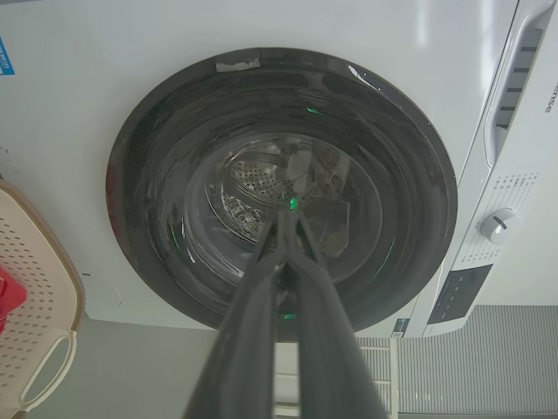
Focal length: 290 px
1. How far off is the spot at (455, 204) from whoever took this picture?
379 mm or so.
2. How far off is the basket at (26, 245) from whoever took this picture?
436 mm or so.
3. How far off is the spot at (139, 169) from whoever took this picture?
387 mm or so.
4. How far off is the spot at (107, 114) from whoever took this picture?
383 mm or so.
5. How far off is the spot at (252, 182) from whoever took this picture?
469 mm or so.
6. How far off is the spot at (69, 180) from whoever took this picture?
455 mm or so.
